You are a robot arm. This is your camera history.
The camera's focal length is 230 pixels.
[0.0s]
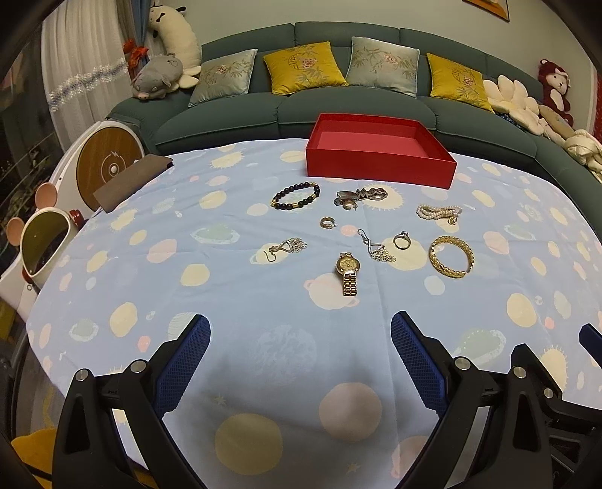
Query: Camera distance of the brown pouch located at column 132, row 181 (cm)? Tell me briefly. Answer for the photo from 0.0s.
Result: About 42.0 centimeters.
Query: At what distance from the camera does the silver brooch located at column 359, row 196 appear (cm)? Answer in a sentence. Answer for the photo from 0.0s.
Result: It's 30.4 centimeters away.
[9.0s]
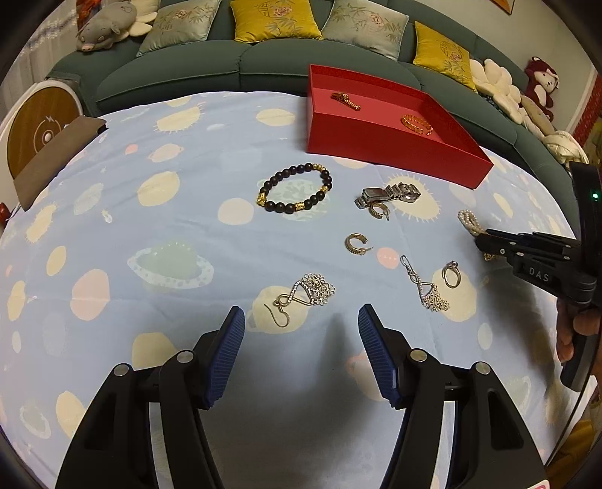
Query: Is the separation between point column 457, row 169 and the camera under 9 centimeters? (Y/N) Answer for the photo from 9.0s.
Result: N
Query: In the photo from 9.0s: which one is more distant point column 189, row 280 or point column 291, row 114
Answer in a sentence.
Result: I'd go with point column 291, row 114.
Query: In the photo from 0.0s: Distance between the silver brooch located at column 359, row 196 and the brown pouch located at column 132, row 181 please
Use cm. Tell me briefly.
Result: About 49.9 centimeters.
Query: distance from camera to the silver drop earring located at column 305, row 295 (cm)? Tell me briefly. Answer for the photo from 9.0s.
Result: 15.0 centimeters or so.
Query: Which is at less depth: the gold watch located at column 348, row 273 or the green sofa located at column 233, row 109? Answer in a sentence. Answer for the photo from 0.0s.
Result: The gold watch is closer to the camera.
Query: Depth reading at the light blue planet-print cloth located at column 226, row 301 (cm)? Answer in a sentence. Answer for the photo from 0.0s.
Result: Its depth is about 21.3 centimeters.
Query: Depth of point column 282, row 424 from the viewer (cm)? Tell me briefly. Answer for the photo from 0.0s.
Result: Close to 13.5 centimeters.
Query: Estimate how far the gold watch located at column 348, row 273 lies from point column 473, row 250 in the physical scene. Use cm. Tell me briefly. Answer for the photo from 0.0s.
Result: Looks like 16.9 centimeters.
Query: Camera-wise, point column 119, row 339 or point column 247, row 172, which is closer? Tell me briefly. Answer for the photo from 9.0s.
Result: Should be point column 119, row 339.
